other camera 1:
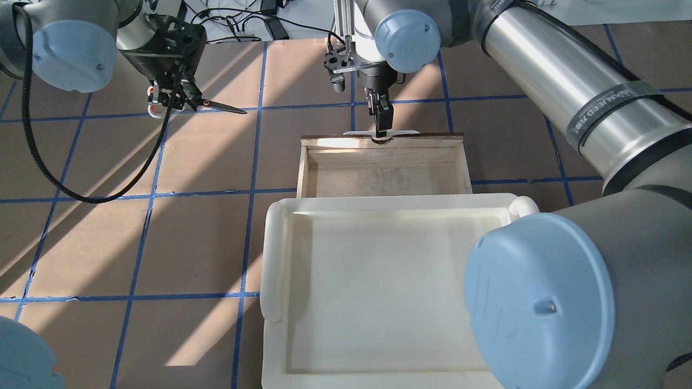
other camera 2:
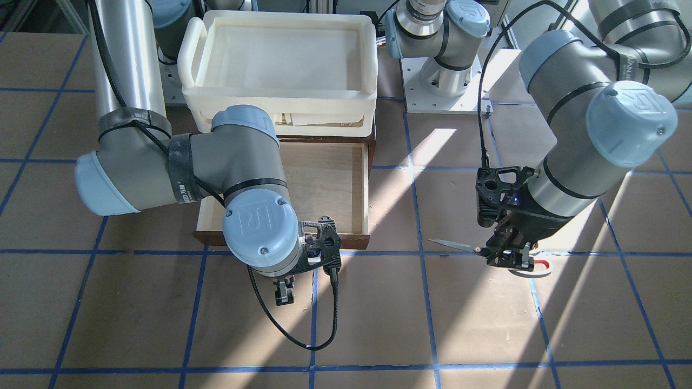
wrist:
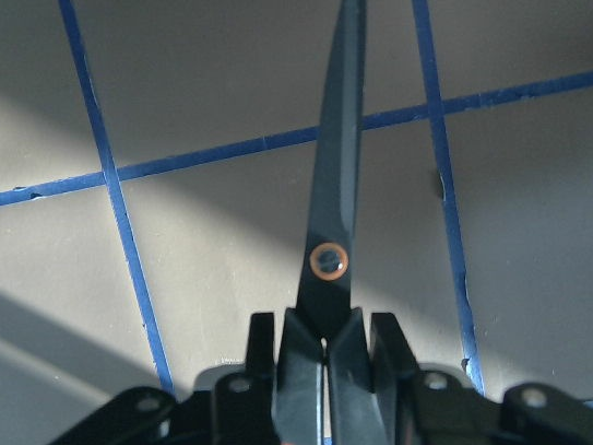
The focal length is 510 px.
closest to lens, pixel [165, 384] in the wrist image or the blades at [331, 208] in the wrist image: the blades at [331, 208] in the wrist image
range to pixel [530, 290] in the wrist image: 37 centimetres
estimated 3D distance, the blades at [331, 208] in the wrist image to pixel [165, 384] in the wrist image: 31 centimetres
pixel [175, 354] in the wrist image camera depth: 39 centimetres
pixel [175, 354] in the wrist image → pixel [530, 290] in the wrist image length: 27 centimetres
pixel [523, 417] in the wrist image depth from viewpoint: 10 centimetres
